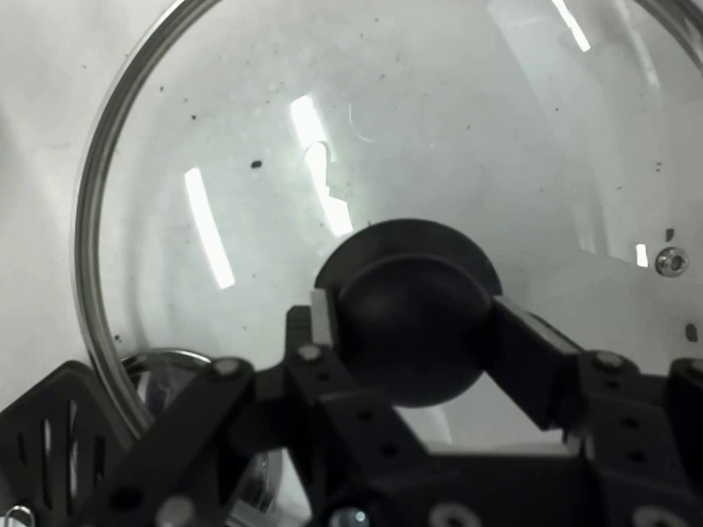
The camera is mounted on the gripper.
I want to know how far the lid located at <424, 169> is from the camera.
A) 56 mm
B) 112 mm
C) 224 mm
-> C) 224 mm
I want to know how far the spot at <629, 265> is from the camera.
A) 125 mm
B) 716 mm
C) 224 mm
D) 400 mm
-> C) 224 mm
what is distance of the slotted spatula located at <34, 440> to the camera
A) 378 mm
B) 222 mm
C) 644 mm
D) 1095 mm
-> B) 222 mm
